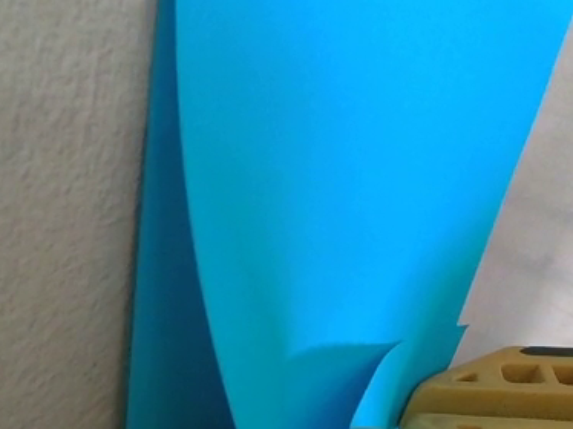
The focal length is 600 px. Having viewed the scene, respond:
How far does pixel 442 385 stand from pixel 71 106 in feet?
0.380

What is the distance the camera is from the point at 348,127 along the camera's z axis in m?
0.088

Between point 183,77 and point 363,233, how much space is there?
0.048m

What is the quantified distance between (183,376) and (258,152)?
0.031 metres

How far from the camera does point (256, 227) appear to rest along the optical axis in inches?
3.13

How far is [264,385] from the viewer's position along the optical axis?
0.087 m

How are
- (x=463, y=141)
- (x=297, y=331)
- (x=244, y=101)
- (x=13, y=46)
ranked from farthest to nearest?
(x=463, y=141) > (x=297, y=331) > (x=244, y=101) > (x=13, y=46)

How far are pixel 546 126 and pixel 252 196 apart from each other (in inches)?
4.22

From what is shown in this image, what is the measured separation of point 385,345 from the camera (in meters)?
0.122

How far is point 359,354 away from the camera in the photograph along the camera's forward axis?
0.114 m

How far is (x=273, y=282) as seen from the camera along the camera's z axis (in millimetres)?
86

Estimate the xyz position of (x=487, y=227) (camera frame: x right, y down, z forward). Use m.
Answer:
(0.049, 0.003, 0.143)

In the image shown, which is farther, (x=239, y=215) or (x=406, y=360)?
(x=406, y=360)

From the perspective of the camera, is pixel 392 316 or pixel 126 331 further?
pixel 392 316

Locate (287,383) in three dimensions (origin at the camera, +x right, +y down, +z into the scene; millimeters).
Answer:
(0, 27, 94)

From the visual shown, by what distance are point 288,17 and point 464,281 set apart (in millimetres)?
92

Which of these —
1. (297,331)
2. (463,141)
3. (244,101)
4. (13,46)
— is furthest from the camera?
(463,141)

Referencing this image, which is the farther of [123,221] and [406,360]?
[406,360]

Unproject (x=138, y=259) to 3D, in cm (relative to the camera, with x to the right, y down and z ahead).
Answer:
(-1.7, 0.5, 6.8)

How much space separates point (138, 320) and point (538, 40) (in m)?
0.103

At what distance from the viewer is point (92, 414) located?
0.233 feet

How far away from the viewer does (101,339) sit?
6.8 cm

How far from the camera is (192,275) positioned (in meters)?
0.074
